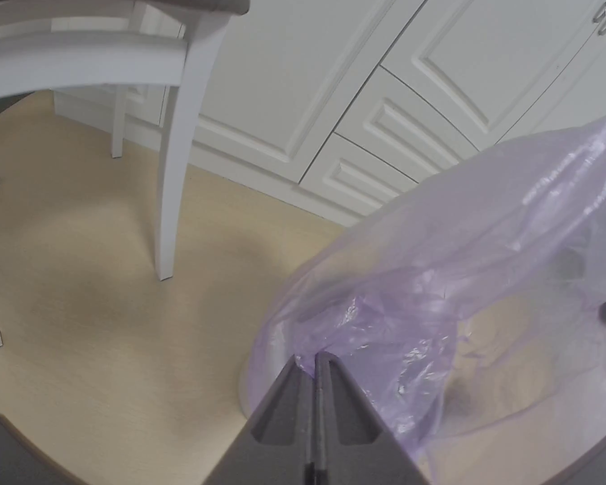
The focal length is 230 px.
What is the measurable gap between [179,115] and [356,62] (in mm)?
394

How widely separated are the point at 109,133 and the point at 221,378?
0.697 metres

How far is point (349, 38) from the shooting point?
1.169 ft

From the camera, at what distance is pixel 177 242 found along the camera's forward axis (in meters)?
0.453

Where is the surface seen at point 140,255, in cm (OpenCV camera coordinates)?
(-31.0, 2.7, 39.4)

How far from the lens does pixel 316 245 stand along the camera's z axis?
652 mm

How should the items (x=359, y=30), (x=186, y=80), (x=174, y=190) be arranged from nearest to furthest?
(x=186, y=80) < (x=174, y=190) < (x=359, y=30)

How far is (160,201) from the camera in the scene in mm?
260

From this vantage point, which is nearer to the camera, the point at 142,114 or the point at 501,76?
the point at 501,76

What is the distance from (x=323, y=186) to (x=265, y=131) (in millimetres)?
217

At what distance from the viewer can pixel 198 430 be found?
0.906 feet

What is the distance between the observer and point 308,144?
54.3 cm

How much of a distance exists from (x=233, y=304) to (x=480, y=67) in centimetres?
74.1

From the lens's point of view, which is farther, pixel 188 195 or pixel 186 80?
pixel 188 195

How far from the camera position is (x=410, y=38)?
13.34 inches

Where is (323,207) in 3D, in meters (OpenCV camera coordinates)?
(0.061, -0.108, 0.705)

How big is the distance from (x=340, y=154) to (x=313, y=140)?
77 mm

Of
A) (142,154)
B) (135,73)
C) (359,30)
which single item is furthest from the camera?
(142,154)

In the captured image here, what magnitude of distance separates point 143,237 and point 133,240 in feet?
0.072

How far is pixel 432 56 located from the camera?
14.17 inches

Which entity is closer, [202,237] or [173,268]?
[173,268]

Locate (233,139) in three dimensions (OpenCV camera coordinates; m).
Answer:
(-0.174, -0.254, 0.536)

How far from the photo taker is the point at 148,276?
38.1cm
